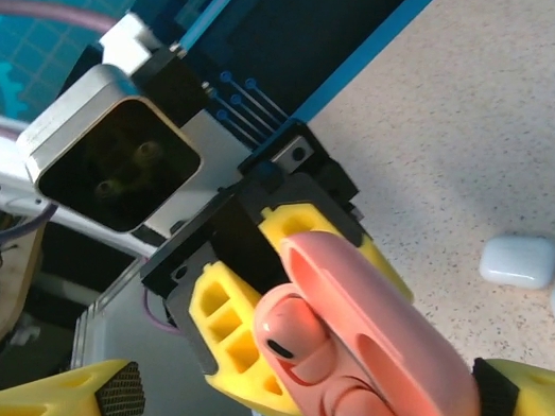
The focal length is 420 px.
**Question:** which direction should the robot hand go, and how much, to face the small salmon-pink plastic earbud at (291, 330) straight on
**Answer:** Left by 0.3 centimetres; up by 0.6 centimetres.

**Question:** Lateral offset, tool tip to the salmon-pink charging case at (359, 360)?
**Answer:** Right by 1.2 centimetres.

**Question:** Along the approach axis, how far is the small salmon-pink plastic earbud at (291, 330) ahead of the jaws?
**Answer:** 1.0 centimetres.

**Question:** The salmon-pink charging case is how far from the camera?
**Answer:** 9.2 centimetres.

